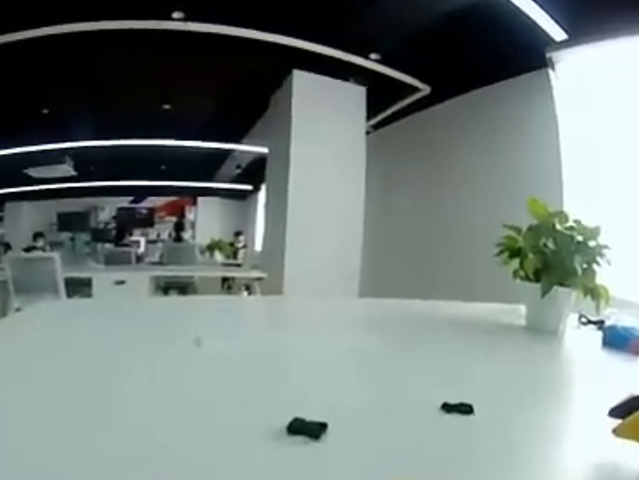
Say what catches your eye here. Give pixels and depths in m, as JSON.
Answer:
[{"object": "white table", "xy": [53, 407], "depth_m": 0.225}, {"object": "potted plant", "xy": [556, 258], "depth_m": 0.788}]

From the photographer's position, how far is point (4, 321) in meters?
0.52

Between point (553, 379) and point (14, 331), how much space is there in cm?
89.6

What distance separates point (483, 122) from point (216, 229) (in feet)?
13.63

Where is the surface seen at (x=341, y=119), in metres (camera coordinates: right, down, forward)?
(0.214, -1.078, 3.074)

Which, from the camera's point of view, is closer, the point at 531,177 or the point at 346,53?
the point at 531,177

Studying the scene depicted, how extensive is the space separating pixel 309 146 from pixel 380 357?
2664 millimetres

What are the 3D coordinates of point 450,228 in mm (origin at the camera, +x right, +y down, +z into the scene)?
(1129, -143, 2984)

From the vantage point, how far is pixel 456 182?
2.94 metres

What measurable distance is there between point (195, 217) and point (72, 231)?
2019 mm

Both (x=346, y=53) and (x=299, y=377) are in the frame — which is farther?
(x=346, y=53)

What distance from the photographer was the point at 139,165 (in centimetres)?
509.8

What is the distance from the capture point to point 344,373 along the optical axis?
40.3 cm

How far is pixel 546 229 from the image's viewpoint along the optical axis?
0.82 m

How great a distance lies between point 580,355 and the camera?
1.897ft

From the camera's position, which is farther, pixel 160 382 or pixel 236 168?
pixel 236 168

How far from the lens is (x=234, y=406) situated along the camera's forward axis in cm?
28.9

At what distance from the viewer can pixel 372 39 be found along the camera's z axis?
8.411ft
